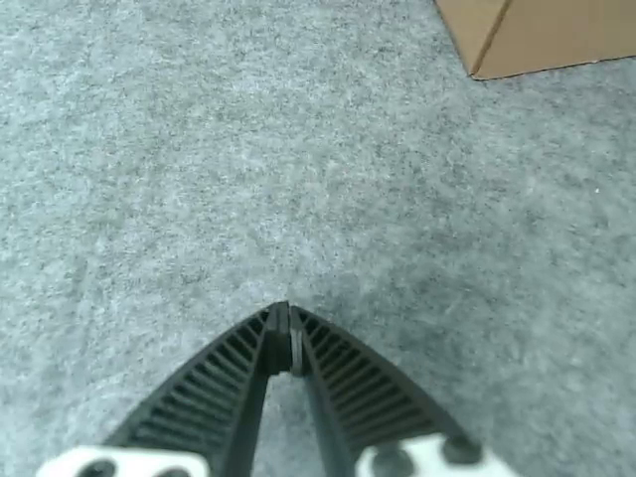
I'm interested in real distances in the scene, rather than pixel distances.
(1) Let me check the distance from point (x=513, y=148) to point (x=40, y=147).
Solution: ~21.2cm
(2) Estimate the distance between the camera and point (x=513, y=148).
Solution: Maybe 20.8cm.
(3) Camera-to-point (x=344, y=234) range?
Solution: Maybe 18.7cm.
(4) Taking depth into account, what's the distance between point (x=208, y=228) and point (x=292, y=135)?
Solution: They're about 5.8cm apart.
